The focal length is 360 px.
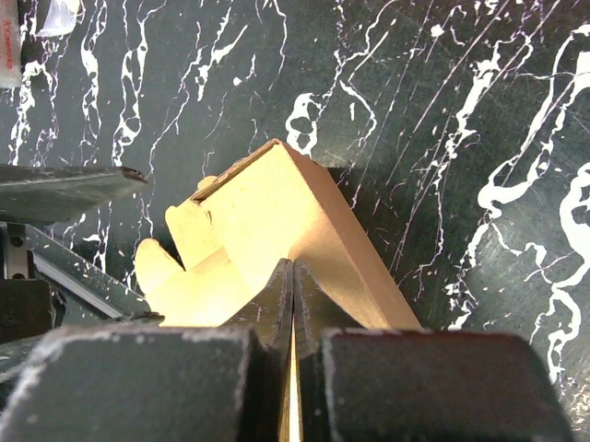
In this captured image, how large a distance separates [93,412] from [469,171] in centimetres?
21.6

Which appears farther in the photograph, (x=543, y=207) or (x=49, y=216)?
(x=543, y=207)

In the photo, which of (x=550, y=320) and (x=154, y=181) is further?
(x=154, y=181)

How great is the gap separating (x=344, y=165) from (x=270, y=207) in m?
0.094

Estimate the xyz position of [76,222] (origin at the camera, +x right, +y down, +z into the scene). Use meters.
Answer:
(-0.211, -0.002, 0.339)

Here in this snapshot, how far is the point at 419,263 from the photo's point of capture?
220mm

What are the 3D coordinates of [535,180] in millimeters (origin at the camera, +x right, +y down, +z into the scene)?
(128, -24, 194)

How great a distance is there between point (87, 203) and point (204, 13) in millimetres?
182

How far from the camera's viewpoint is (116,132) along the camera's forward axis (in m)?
0.311

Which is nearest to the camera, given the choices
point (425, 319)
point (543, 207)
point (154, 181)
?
point (543, 207)

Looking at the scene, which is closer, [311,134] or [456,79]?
[456,79]

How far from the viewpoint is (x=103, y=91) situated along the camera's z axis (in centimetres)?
31.3

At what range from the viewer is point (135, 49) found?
29.6 centimetres

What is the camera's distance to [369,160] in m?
0.228

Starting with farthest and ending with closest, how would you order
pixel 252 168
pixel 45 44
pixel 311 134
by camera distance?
pixel 45 44 > pixel 311 134 > pixel 252 168

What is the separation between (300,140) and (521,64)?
133 mm

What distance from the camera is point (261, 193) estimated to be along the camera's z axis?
15.7 cm

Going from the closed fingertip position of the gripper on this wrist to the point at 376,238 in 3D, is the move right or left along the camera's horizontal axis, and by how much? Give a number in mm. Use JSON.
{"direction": "right", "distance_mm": 51}

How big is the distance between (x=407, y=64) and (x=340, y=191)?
0.086m

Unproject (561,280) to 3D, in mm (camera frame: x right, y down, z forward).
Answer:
(142, 30, 192)

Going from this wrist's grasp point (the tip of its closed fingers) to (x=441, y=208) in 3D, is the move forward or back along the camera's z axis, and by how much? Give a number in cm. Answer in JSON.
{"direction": "forward", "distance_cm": 6.4}

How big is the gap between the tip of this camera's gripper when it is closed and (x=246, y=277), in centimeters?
2.5

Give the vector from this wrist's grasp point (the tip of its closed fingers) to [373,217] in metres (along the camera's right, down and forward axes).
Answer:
(0.049, -0.024, 0.080)

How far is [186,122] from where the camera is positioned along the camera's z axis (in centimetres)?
28.1

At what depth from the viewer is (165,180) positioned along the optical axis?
0.293 m

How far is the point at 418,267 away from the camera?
221mm

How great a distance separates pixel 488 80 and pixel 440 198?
0.229 ft
